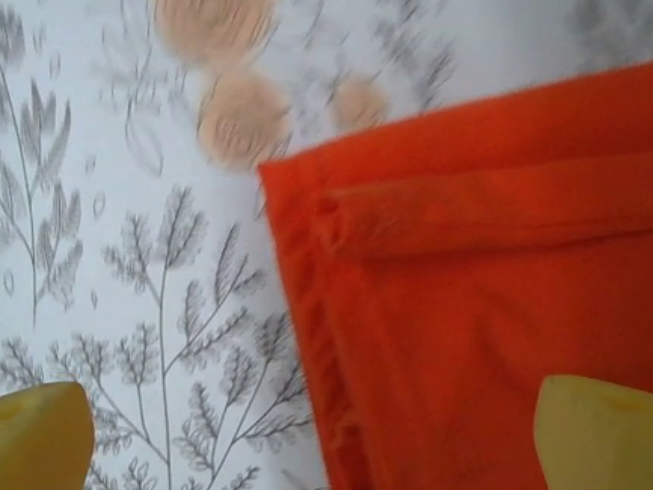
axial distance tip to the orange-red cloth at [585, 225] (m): 0.083
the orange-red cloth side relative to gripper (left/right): right
